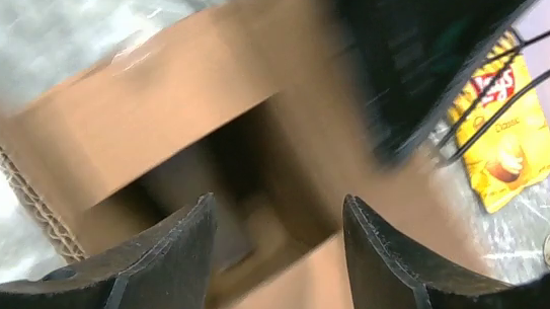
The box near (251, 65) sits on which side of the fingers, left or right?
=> left
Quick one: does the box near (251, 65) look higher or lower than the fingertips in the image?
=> higher
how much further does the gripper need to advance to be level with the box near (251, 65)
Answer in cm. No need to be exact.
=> 7 centimeters
